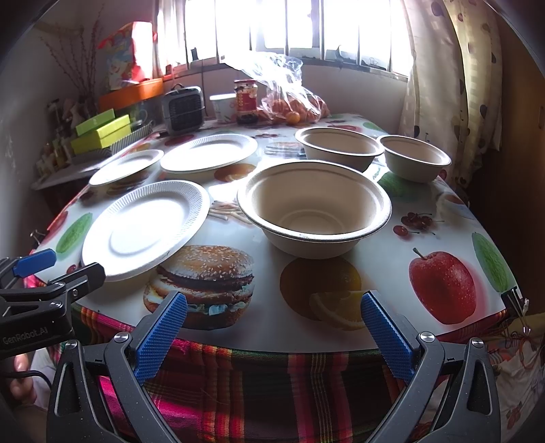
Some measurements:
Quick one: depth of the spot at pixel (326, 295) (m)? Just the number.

0.148

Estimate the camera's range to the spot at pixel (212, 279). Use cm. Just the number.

16.3

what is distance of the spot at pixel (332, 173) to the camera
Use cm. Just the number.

21.5

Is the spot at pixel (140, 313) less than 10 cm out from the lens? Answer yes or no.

no

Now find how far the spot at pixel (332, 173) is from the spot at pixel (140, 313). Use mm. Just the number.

228

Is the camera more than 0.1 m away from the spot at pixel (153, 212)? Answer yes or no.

yes

